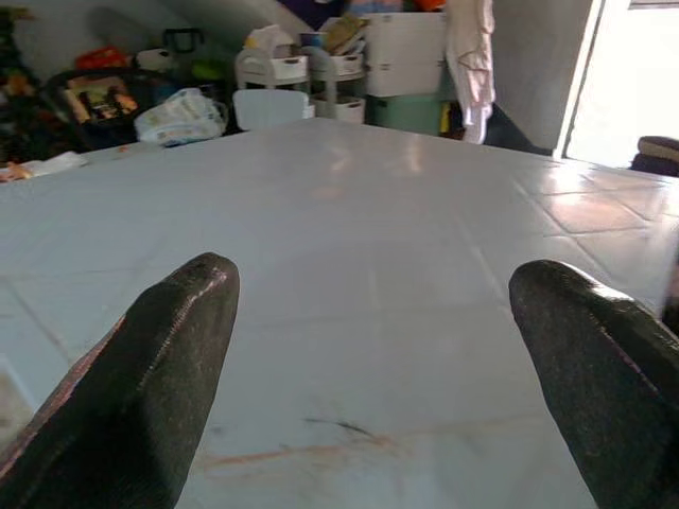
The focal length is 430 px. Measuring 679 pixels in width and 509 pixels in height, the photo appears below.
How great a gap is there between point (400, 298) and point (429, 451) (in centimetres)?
14.3

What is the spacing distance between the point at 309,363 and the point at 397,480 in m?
0.095

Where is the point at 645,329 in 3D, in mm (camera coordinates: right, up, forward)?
(48, -13, 67)

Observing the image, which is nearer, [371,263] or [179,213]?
[371,263]

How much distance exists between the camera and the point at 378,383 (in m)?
0.267

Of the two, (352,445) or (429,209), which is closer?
(352,445)

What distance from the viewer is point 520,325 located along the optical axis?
0.341ft

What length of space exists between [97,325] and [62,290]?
0.075m

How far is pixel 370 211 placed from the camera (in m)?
0.524

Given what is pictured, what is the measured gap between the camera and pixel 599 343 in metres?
0.071

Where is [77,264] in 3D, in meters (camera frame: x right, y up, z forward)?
(-0.250, -0.018, 0.413)

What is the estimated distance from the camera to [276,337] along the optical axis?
0.307 metres

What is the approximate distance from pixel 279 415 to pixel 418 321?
12.9 cm

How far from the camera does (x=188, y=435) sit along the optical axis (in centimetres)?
7.3

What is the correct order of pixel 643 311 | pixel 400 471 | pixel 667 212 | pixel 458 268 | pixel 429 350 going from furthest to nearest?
pixel 667 212 > pixel 458 268 > pixel 429 350 > pixel 400 471 > pixel 643 311

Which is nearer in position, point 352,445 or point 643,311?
point 643,311

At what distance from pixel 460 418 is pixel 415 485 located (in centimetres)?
5.1

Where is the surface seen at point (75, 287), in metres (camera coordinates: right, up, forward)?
(-0.230, -0.037, 0.377)

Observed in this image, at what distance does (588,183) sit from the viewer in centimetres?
59.7

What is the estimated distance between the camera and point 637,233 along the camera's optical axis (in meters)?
0.459

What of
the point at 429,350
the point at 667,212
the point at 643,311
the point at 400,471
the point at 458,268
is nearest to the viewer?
the point at 643,311

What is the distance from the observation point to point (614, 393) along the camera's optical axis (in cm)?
6.7
